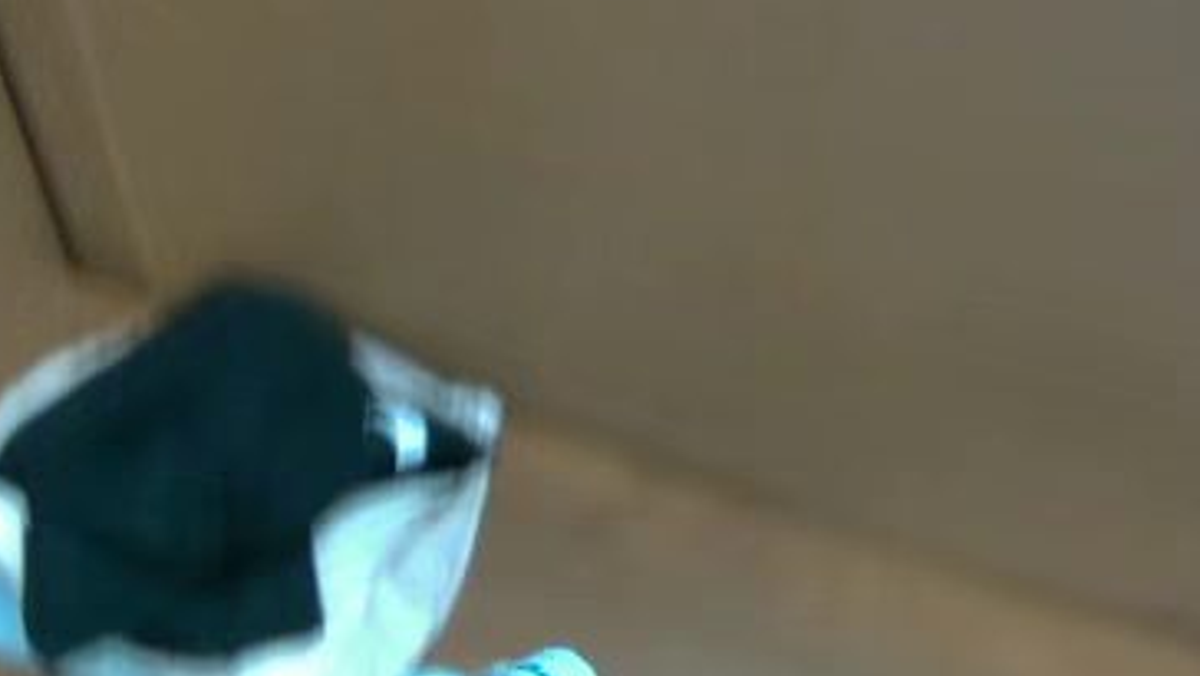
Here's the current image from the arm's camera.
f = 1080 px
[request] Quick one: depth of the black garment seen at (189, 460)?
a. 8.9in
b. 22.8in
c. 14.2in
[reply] b.
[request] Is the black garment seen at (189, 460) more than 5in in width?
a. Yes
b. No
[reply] a.
